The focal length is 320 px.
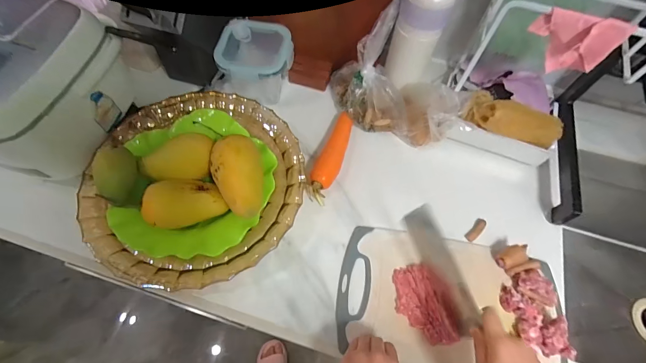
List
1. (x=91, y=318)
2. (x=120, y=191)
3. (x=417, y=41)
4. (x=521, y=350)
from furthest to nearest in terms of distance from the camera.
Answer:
(x=91, y=318)
(x=417, y=41)
(x=120, y=191)
(x=521, y=350)

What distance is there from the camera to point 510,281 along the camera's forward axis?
529mm

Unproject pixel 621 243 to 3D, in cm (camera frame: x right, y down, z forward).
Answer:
(74.6, 15.5, 81.0)

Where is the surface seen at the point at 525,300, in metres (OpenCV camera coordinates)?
(0.310, 0.183, 0.496)

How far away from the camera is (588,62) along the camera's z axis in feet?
1.440

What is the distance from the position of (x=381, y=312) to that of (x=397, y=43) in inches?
18.49

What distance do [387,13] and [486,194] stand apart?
383 millimetres

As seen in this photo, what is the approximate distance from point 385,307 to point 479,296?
156mm

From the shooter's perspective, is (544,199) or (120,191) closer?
(120,191)

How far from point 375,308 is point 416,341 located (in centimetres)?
7.5

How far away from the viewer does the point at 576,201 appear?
53.7cm

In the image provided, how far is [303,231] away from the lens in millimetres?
559

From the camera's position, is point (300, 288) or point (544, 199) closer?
point (300, 288)

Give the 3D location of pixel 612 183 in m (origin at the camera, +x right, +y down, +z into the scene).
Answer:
(0.638, 0.003, 0.713)

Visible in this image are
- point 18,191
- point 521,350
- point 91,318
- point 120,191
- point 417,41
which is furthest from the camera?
point 91,318

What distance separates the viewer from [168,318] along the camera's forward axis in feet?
4.277

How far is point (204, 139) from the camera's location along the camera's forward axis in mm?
582

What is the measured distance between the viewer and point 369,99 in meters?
0.612

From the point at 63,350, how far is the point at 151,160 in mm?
1296

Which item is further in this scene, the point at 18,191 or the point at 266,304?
the point at 18,191

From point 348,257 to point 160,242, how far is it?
0.963 ft

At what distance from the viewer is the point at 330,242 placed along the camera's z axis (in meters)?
0.553

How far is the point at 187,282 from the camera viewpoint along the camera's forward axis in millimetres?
482
